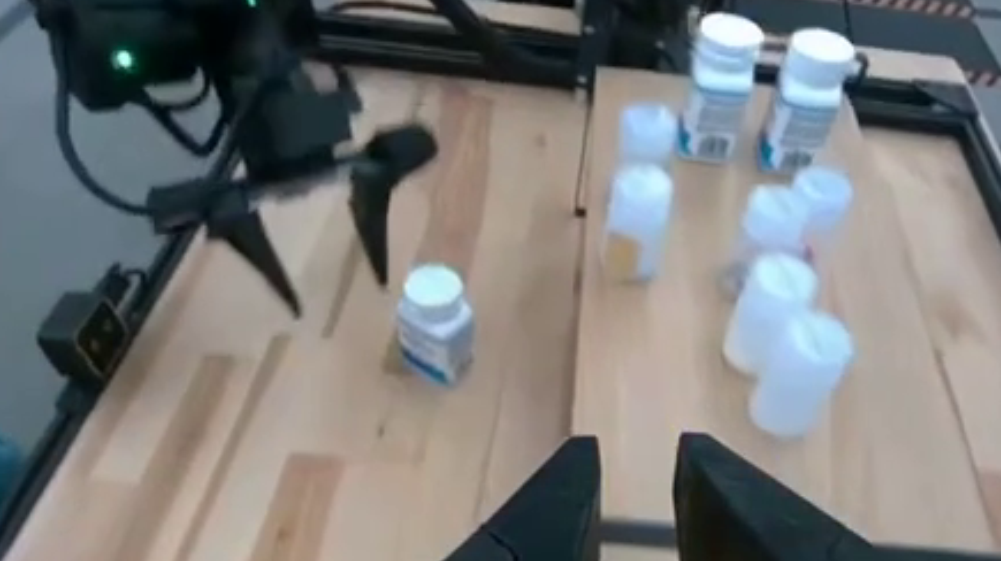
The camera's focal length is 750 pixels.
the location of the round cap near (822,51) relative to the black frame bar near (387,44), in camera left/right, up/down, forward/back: 356mm to the right, 151mm down and 368mm back
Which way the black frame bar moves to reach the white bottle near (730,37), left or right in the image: right.
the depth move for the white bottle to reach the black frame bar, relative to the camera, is farther
